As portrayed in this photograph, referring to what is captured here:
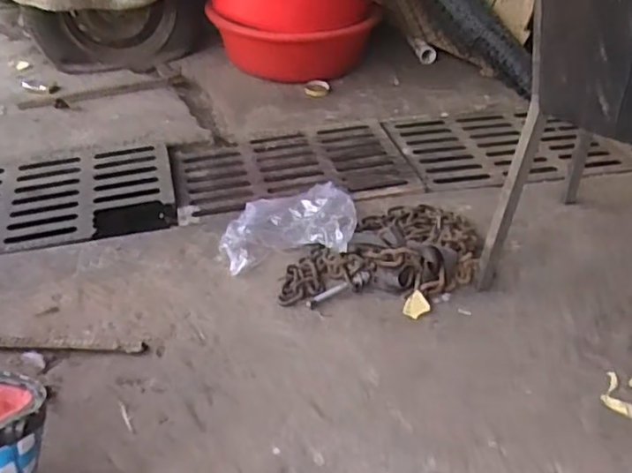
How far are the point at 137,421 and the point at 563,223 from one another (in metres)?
1.038

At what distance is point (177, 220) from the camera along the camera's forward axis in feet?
4.968

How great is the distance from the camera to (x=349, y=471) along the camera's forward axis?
0.943m

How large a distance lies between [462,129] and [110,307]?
1.150 metres

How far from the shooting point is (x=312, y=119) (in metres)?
1.938

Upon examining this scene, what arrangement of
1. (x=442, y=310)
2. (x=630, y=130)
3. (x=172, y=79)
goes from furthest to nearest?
(x=172, y=79) > (x=442, y=310) > (x=630, y=130)

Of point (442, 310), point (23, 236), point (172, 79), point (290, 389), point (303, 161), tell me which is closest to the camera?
point (290, 389)

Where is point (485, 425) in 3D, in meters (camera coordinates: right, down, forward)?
(0.265, 0.295, 1.000)

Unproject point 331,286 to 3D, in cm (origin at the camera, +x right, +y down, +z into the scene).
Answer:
(3.0, 9.8, 125.7)

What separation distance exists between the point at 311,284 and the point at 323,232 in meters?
0.122

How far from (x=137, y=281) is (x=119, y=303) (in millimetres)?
69

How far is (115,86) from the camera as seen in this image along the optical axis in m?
2.135

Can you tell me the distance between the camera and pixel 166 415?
102.8 cm

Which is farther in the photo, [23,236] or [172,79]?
[172,79]

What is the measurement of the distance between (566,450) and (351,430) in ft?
1.071

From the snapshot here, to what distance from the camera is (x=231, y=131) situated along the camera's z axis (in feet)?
6.455

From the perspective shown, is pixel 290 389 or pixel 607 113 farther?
pixel 290 389

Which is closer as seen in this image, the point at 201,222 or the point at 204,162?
the point at 201,222

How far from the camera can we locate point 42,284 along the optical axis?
1279 mm

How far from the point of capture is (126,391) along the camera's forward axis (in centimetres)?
106.4

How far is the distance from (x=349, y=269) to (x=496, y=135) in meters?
0.828

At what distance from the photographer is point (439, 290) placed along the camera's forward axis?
1238 mm

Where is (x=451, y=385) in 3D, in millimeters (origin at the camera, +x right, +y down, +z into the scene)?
(224, 246, 1061)
